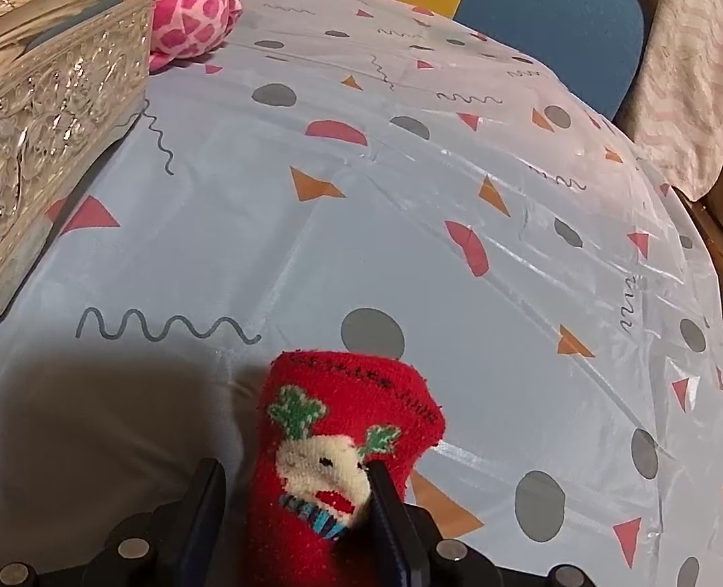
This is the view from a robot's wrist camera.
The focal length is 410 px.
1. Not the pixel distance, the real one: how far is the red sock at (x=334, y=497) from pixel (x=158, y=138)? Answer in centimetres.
20.1 cm
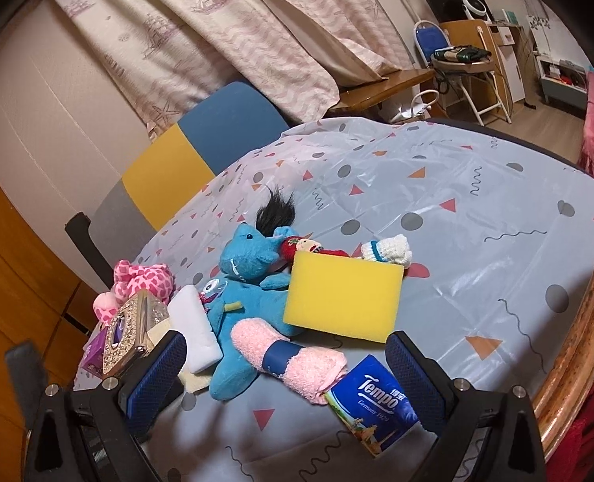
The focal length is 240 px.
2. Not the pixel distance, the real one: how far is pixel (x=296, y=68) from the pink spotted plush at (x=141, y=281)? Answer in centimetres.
100.5 cm
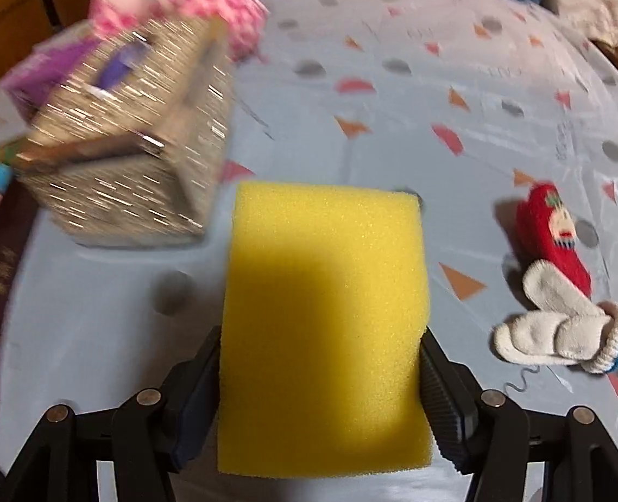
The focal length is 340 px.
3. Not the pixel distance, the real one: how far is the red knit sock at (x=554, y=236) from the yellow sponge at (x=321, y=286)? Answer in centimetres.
18.8 cm
